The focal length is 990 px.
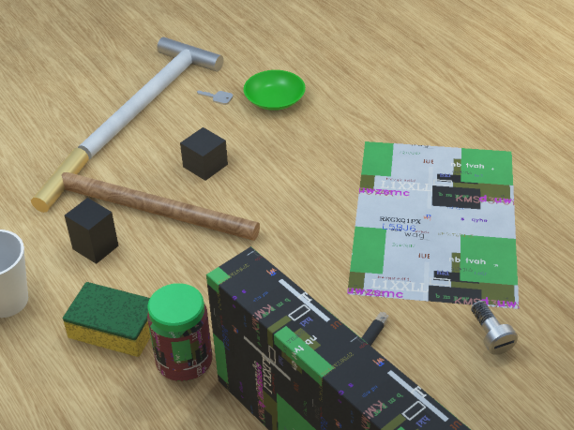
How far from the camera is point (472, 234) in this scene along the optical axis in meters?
1.301

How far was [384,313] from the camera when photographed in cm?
119.3

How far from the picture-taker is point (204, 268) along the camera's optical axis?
1.268 meters

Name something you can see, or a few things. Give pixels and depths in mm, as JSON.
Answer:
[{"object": "sponge", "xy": [109, 318], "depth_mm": 1161}, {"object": "cup", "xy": [8, 283], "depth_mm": 1170}, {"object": "plug", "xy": [375, 328], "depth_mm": 1176}]

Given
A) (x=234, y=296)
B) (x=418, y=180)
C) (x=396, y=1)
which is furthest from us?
(x=396, y=1)

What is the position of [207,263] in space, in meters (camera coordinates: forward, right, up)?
(1.273, -0.102, -0.063)

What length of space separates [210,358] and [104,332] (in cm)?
12.8

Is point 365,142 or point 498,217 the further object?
point 365,142

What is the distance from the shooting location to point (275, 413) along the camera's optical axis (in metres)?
1.051

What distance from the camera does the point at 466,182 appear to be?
1.374 m

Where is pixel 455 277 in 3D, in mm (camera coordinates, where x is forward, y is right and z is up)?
(1247, 212, -79)

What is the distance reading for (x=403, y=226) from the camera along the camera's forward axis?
1.315 m

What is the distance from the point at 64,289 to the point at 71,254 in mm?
60

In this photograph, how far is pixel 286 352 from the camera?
952mm

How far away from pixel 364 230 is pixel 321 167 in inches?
5.50

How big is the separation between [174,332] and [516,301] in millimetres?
428

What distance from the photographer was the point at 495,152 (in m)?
1.419

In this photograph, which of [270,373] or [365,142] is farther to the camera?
[365,142]
